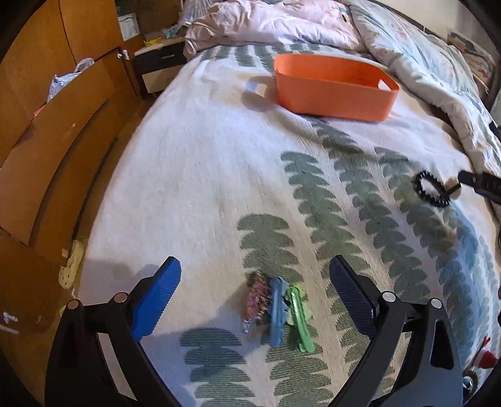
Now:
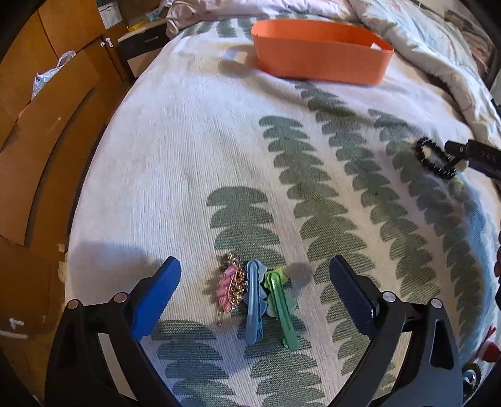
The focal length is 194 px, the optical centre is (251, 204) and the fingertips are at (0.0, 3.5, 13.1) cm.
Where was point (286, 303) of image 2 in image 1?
[303, 313]
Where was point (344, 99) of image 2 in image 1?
[354, 137]
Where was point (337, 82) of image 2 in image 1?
[347, 119]
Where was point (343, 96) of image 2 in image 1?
[353, 134]
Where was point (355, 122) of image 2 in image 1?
[362, 159]
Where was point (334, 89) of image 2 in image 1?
[346, 127]
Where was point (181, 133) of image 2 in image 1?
[211, 162]
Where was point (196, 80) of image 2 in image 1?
[221, 110]
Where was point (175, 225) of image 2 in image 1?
[208, 244]
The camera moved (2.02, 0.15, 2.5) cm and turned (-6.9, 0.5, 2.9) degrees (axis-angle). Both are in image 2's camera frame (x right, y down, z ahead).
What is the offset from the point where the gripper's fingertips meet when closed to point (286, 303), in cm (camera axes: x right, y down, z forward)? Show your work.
In image 1: (303, 313)
Lens distortion: too large to triangulate
Depth ≈ 11.4 cm
Right of the camera ≈ 2.3 cm
Down from the camera ≈ 6.5 cm
Offset = (right, down, depth) − fingertips = (2.3, 6.5, 11.4) − (0.0, 3.5, 13.1) = (2.3, 3.0, -1.7) cm
Is that point where the fingertips would close? no
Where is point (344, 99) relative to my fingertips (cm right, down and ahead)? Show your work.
In image 1: (354, 137)
Lens distortion: too large to triangulate
Depth ≈ 17.7 cm
Right of the camera ≈ 10.5 cm
Down from the camera ≈ -11.8 cm
Offset = (right, down, depth) − fingertips = (10.5, -11.8, 17.7) − (0.0, 3.5, 13.1) = (10.5, -15.3, 4.6) cm
Is that point where the fingertips would close? no
